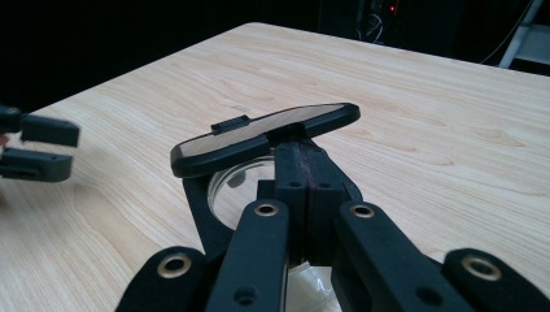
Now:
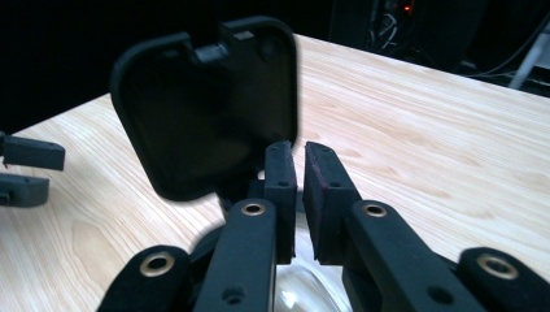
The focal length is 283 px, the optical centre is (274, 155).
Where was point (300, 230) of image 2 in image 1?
hidden
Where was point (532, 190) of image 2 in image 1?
[490, 142]
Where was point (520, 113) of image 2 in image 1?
[484, 83]
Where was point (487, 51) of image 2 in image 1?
[470, 46]
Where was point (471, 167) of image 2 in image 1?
[437, 126]
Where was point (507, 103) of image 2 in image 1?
[473, 75]
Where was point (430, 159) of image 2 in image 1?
[400, 122]
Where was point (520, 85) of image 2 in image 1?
hidden
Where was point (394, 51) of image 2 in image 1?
hidden
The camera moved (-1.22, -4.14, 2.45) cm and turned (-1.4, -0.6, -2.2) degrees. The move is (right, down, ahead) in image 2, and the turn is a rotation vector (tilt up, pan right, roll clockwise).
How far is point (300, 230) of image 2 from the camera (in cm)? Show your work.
Match in image 1: hidden, so can't triangulate
Depth ≈ 22.4 cm
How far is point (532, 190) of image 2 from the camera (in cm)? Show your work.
Match in image 1: (490, 142)
Lens distortion: small
Corrected for the turn = (490, 142) rotated by (1.4, 0.6, 2.2) degrees = (495, 143)
Shift in y = 143 - 190 = -47 px
Pixels from centre = 143 - 155 = -12 px
Depth = (focal length × move down - pixels from centre × move ahead) / shift = (283 × (-4.14) - (-12) × 2.45) / (-47) = (-1171.62 - (-29.4)) / (-47) = -1142.22 / (-47) = 24.3 cm
